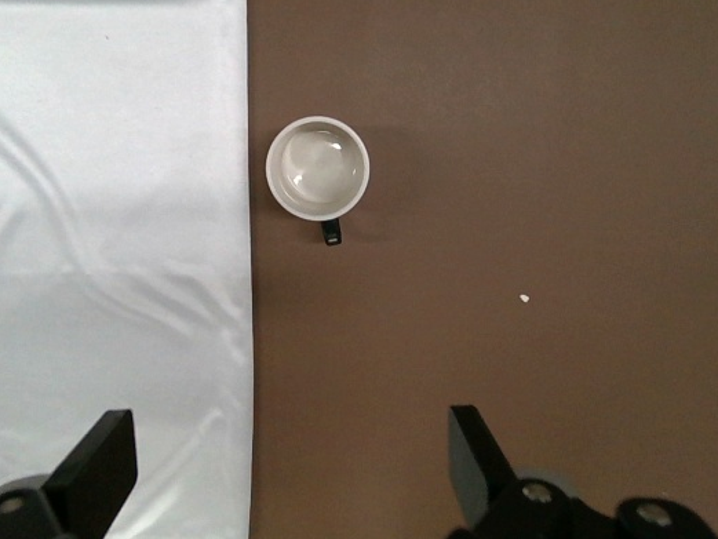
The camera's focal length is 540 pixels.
**Question:** How deep is the mug relative to the fingertips, in the gripper's pointing direction, in cm? Number only.
**Answer:** 41.4

**Question:** Where does the mug lie vertically with respect to the gripper's line of approach, according to the wrist camera, in cm? Number only. Positive means up.
**Answer:** +8.0

